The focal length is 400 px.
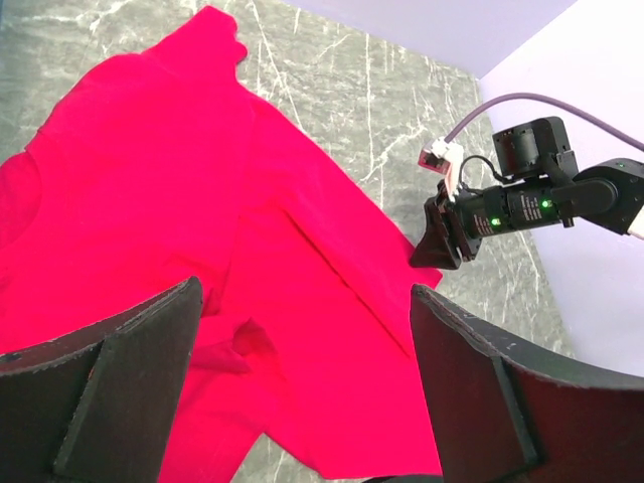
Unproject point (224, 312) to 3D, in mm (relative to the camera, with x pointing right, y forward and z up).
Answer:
(-101, 414, -72)

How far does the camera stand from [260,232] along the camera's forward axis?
46.7cm

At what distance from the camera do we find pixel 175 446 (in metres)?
0.347

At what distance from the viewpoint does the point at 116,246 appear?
37.7cm

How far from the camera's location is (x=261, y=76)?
1.830 feet

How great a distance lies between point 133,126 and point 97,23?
0.461 ft

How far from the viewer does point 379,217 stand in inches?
22.92

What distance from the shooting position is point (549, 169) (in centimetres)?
43.0

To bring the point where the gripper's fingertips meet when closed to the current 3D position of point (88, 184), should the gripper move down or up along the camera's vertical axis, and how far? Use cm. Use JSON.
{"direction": "up", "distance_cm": 7.6}

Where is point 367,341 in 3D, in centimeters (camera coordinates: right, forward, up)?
(5.9, 49.6, -12.3)

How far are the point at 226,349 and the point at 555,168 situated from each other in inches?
15.44

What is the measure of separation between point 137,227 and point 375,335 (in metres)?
0.309

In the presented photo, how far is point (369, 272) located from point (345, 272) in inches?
1.63

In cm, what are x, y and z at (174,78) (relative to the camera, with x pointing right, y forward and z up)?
(-17.6, 47.2, 19.9)

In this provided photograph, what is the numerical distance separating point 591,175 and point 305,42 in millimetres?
460

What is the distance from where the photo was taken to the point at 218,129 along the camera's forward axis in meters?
0.479

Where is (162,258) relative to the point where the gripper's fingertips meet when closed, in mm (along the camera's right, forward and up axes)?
(-154, 248, 4)

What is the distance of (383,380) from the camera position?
1.599 ft

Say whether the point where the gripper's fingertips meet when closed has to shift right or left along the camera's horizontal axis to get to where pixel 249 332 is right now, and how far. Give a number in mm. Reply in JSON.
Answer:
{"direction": "left", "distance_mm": 65}

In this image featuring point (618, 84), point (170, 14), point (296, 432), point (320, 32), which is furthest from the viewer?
point (618, 84)

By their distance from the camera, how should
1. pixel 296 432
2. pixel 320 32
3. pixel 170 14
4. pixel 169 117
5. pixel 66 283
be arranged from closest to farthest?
pixel 66 283
pixel 296 432
pixel 169 117
pixel 170 14
pixel 320 32

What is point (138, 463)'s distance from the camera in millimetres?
100

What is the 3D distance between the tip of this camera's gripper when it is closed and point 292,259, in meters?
0.330

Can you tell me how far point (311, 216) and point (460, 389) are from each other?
0.418 m

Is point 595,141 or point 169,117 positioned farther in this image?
point 595,141

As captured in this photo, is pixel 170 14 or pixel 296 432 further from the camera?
pixel 170 14
